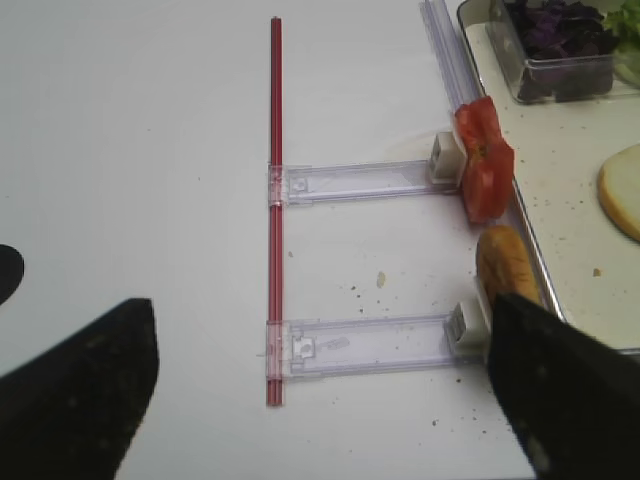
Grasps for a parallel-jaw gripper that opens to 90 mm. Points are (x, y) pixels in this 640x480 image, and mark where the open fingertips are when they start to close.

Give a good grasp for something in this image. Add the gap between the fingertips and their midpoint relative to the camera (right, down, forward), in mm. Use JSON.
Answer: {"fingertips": [[410, 164], [524, 157]], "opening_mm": 84, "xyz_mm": [108, -42, 365]}

